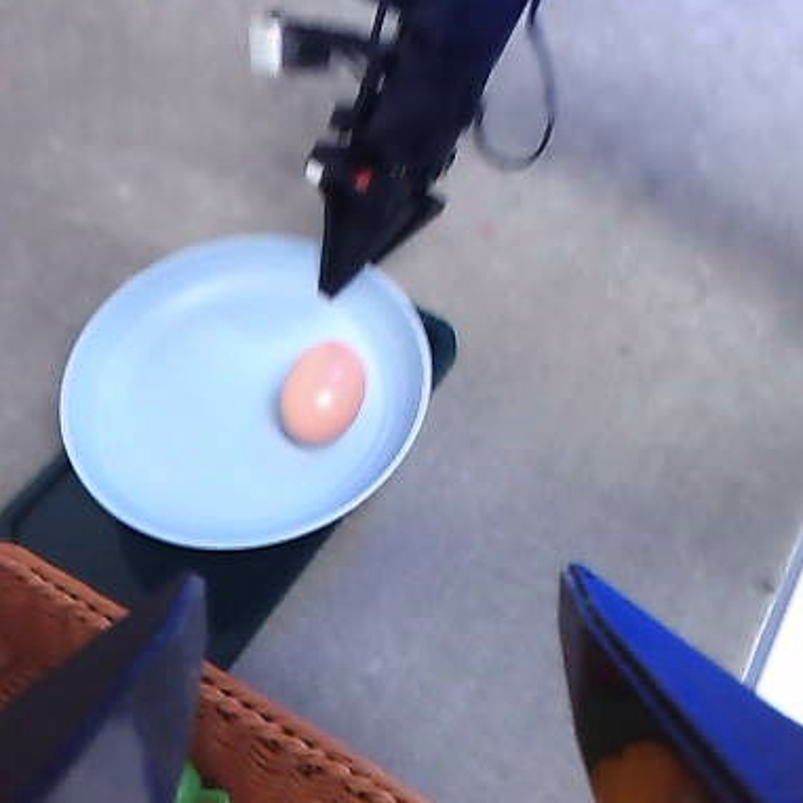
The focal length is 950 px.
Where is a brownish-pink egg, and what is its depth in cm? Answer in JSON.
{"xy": [323, 393], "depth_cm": 55.0}
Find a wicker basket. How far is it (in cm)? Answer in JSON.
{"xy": [308, 787], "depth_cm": 41.0}
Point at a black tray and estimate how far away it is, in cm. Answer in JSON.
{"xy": [43, 502], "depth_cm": 55.5}
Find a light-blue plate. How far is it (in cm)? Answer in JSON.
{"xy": [169, 407], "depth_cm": 58.7}
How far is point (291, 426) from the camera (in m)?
0.552
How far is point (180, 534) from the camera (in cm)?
51.4
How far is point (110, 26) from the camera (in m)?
0.853
